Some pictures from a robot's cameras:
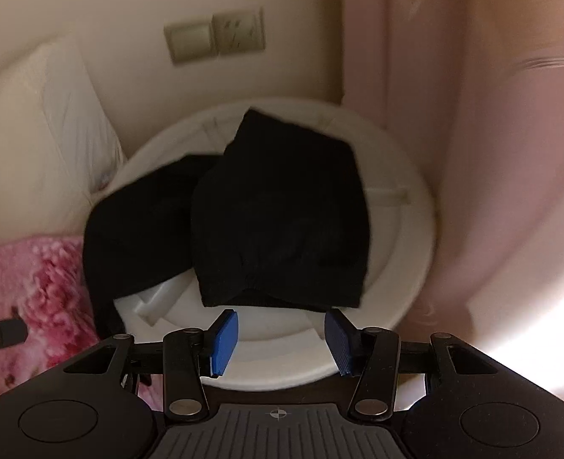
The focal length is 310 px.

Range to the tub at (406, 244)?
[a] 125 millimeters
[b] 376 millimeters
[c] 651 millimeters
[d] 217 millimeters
b
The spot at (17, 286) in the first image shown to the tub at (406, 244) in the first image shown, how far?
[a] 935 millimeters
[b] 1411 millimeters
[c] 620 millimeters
c
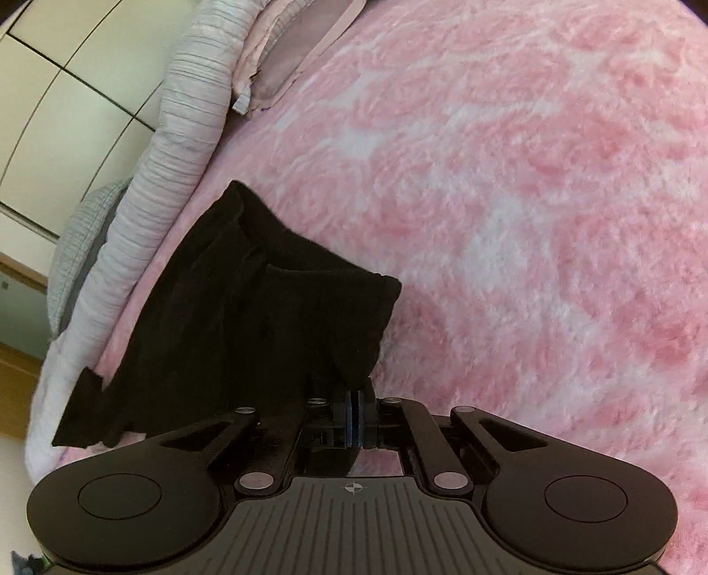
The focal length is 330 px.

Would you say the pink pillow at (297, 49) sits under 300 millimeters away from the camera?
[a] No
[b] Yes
a
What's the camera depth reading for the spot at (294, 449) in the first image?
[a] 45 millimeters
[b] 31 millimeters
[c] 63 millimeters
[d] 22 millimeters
a
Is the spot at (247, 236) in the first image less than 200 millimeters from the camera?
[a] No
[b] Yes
a
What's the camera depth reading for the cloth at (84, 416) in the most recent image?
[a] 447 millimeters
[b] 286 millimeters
a
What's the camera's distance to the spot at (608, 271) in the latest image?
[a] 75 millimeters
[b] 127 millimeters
b
